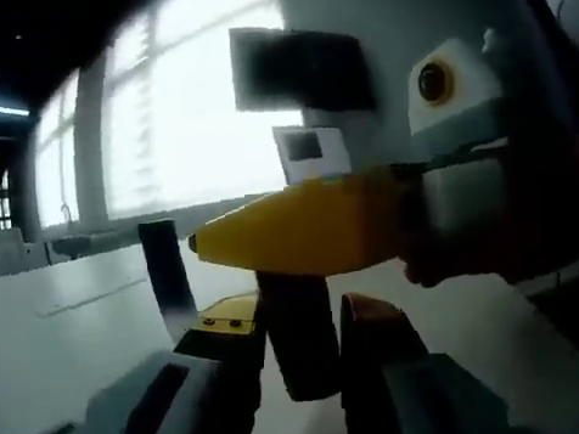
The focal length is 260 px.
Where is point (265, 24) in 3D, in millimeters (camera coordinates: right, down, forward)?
(-145, -1116, 1207)

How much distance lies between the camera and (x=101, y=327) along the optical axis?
0.252 metres

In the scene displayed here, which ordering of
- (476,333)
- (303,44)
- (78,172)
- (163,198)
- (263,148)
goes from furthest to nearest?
(78,172) → (163,198) → (263,148) → (303,44) → (476,333)

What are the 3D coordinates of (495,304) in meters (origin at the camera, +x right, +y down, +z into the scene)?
(0.178, 0.084, 0.163)

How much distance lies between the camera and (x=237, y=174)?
1.409 meters

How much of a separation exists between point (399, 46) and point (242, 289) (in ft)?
4.179

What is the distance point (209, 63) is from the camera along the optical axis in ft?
4.495

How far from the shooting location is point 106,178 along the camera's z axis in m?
1.865

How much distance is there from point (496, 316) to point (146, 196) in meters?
1.978

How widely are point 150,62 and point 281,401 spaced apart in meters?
2.200

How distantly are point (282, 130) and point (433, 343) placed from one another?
92.2cm

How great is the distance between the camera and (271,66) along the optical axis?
34.81 inches

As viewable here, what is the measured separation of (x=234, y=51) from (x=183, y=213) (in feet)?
3.543

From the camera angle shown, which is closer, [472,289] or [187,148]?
[472,289]

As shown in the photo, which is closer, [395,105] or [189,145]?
[395,105]

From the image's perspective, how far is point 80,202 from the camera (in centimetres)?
209.6

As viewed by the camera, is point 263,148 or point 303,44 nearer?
point 303,44

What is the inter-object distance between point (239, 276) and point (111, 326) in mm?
229

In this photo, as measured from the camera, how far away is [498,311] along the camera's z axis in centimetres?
15.2

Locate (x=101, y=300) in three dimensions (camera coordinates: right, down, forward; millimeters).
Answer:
(-322, 157, 345)

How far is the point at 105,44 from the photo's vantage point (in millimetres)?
1749

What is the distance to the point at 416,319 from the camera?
19.9 centimetres

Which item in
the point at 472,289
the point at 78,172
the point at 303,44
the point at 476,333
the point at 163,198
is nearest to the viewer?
the point at 476,333
